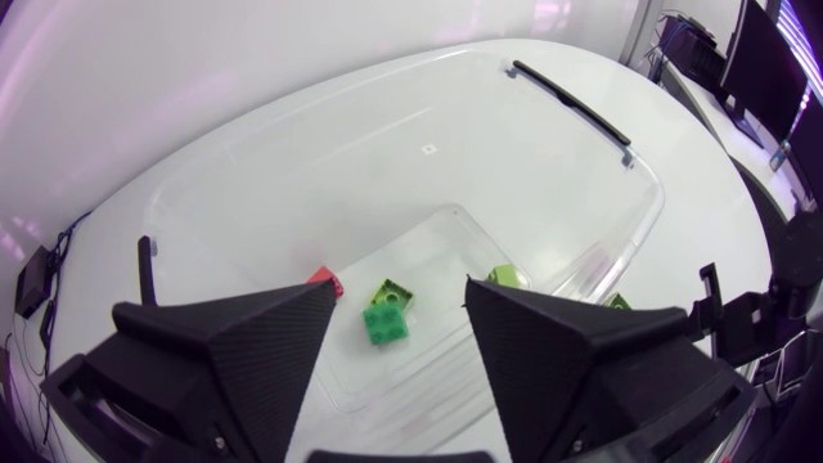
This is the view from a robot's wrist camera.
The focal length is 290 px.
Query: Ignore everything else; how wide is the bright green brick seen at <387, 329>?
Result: 3.3 cm
